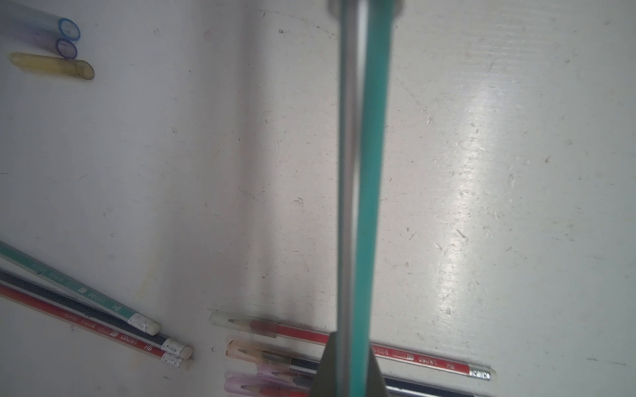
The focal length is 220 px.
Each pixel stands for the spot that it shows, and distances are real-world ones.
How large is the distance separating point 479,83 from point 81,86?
0.824 ft

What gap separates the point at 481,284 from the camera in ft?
0.48

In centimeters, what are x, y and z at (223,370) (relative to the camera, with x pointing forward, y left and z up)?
(16.8, 8.7, -11.1)

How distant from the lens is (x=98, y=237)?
0.16m

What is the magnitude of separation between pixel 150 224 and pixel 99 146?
0.193ft

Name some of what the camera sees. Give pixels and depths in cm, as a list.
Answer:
- capped red pencil (412, 357): 15.3 cm
- teal pencil (89, 295): 16.7 cm

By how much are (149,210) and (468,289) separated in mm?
222

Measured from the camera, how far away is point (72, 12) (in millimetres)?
140

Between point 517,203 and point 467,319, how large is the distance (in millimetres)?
77

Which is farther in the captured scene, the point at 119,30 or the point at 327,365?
the point at 119,30

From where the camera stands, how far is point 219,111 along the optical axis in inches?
5.61

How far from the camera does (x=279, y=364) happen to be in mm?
163

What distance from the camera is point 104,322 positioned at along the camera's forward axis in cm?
17.0

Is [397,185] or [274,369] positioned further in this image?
[274,369]

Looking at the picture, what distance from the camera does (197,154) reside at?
0.483 ft

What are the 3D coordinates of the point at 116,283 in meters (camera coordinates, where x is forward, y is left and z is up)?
(0.165, 0.165, -0.049)

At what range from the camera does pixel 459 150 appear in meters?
0.14

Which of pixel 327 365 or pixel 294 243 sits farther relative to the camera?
pixel 294 243
